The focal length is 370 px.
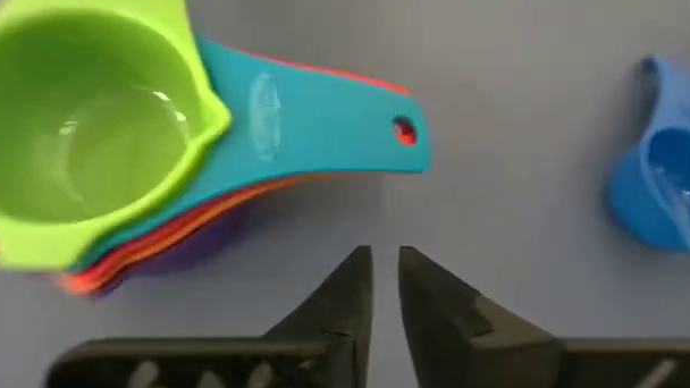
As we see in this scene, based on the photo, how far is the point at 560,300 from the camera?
0.506ft

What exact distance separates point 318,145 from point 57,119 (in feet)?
0.237

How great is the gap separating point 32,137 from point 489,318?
4.66 inches

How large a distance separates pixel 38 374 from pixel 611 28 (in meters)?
0.313

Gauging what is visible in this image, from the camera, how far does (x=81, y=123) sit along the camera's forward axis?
0.104 m

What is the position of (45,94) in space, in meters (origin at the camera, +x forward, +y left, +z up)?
(0.099, 0.079, 0.026)

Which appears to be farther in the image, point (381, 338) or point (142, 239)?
point (381, 338)

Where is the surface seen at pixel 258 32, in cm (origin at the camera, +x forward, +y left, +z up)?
(17.0, 4.0, 7.4)

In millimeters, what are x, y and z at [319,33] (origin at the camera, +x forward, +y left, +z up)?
(174, 12, 76)

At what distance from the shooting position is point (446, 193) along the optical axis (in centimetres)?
16.0

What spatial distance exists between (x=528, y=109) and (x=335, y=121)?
125 millimetres

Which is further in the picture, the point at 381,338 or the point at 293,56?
the point at 293,56

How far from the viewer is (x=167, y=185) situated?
0.269 feet

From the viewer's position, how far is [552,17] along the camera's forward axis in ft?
0.675

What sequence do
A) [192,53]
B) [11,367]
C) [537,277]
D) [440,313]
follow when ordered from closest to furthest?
[440,313]
[192,53]
[11,367]
[537,277]

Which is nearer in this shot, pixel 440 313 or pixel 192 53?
pixel 440 313

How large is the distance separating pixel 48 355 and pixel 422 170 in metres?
0.137

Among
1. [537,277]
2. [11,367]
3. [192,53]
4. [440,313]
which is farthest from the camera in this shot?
[537,277]

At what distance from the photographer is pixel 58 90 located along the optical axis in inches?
3.94

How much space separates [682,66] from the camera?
0.685 ft

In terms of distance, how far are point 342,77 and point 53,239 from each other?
0.080 metres

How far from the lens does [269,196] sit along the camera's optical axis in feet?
0.487

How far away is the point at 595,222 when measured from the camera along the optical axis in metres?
0.168
